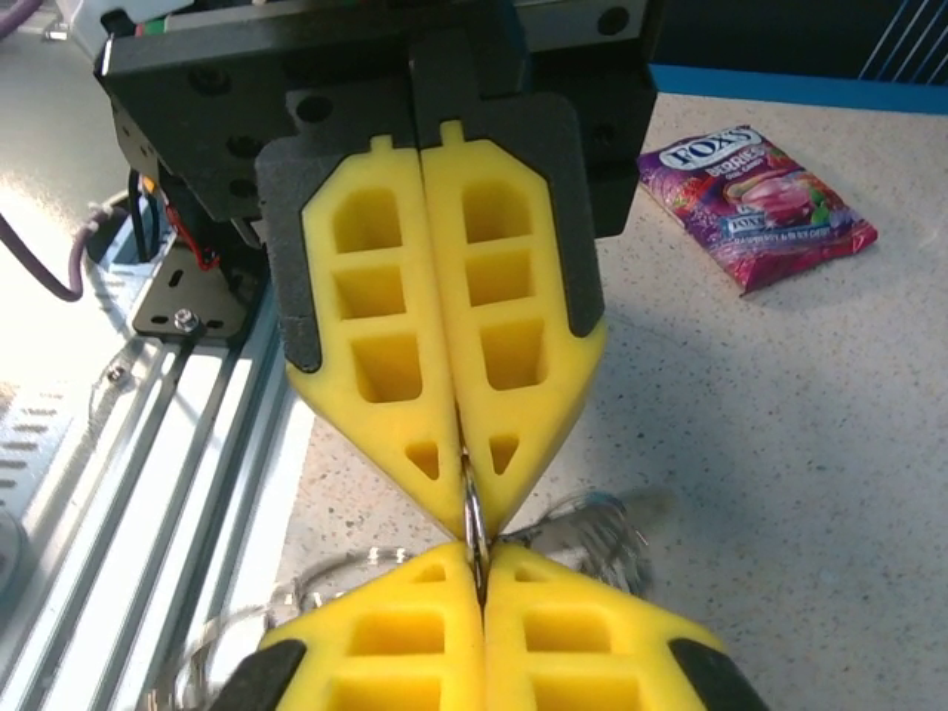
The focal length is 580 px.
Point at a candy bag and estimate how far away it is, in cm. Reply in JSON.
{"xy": [768, 221], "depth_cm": 41.2}
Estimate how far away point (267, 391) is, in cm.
35.2
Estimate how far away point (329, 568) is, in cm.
28.8
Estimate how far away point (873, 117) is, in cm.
55.6
